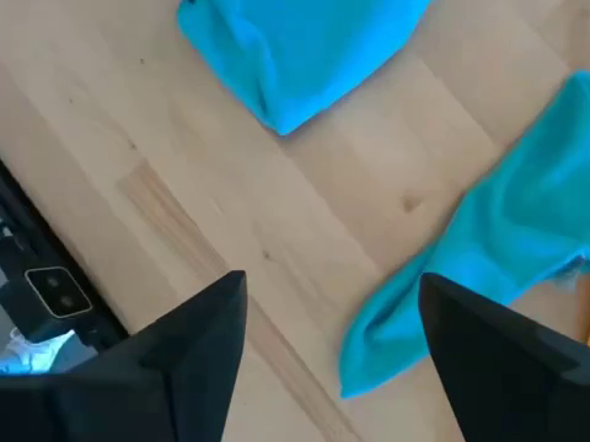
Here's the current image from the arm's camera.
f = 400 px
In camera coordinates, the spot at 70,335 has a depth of 316 mm.
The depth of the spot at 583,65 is 331 mm.
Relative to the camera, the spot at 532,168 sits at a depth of 308 mm.
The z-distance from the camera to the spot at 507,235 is 294 mm.
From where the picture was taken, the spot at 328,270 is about 323 mm away.
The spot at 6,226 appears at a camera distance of 331 mm.
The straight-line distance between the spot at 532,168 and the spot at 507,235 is 61 mm.
